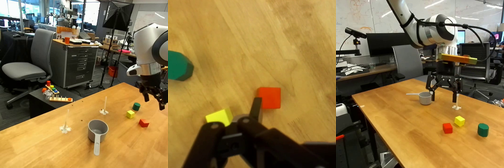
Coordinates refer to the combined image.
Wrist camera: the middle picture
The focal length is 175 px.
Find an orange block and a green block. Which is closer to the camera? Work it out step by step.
Orange block: at (270, 97), depth ≈ 26.4 cm
Green block: at (171, 66), depth ≈ 22.9 cm
Comparison: 22.9 < 26.4
Closer: green block
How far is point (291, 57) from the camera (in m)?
0.304
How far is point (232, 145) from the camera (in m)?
0.112
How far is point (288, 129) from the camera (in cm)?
29.6
